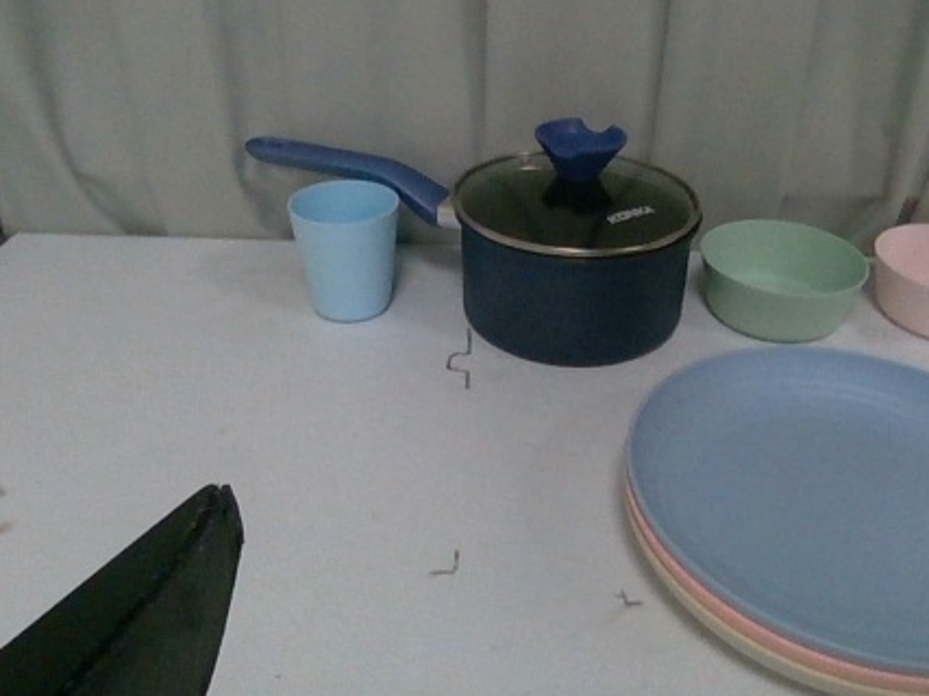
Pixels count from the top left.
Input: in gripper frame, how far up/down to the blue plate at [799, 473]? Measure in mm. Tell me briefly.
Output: Shift 245 mm down.
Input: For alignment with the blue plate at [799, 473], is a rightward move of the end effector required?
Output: Yes.
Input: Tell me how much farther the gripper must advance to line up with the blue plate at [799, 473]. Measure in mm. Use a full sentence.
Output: Along the tool axis, the blue plate at [799, 473] sits beyond the tool tip by 289 mm.
